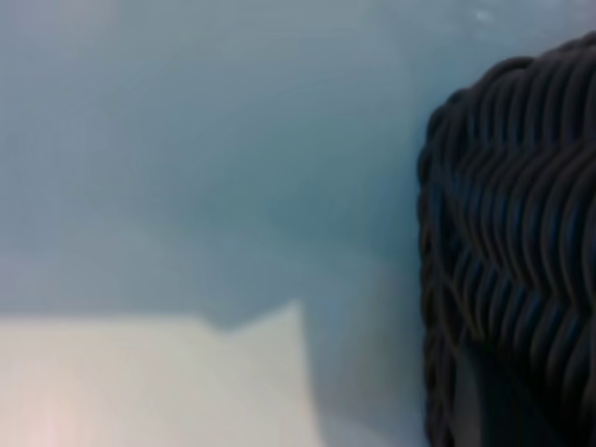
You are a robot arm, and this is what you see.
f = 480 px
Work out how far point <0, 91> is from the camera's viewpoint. In camera coordinates, point <0, 91> has a depth of 130 mm.
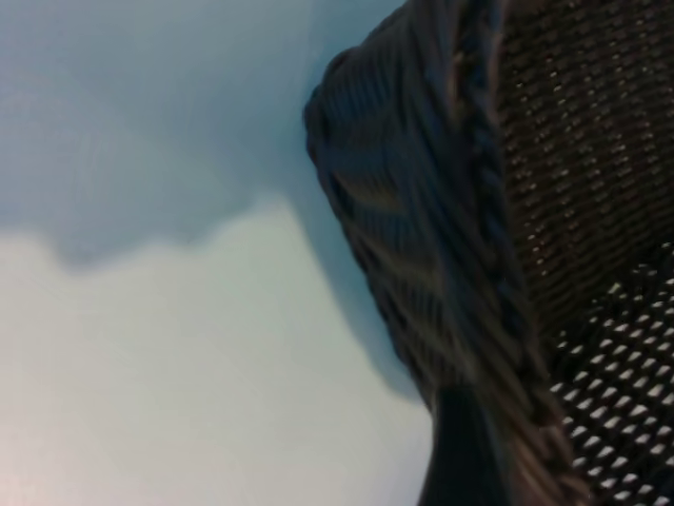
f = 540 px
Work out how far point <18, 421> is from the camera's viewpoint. In camera coordinates, point <18, 421> has a depth of 171 mm.
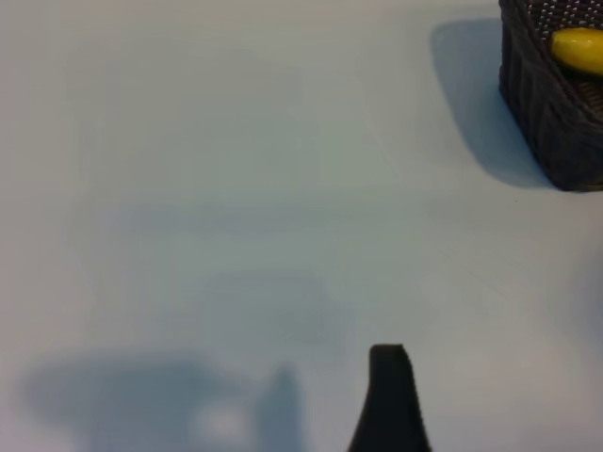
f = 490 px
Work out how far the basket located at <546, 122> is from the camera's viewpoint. In camera coordinates, the basket located at <546, 122> has a depth of 333 mm.
